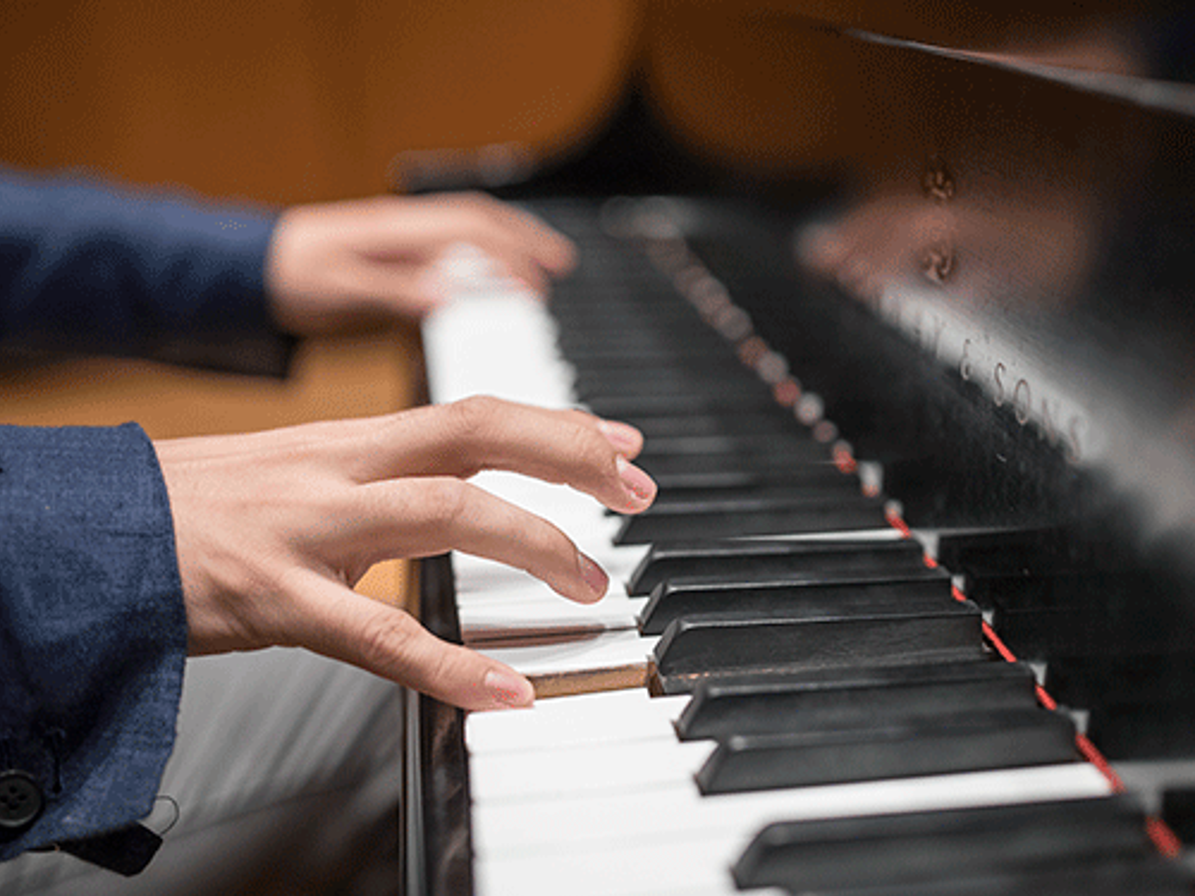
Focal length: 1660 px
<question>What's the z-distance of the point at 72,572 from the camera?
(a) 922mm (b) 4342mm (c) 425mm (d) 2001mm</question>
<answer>(c)</answer>
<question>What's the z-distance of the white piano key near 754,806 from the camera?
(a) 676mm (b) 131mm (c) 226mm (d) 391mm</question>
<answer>(d)</answer>
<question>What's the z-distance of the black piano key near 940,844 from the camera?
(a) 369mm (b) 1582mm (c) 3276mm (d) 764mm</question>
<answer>(a)</answer>
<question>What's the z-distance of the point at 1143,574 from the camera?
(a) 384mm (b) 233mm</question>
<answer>(a)</answer>
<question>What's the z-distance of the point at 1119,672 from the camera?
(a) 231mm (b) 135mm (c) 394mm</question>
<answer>(c)</answer>
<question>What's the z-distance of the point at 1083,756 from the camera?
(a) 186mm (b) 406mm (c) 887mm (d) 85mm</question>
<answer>(b)</answer>
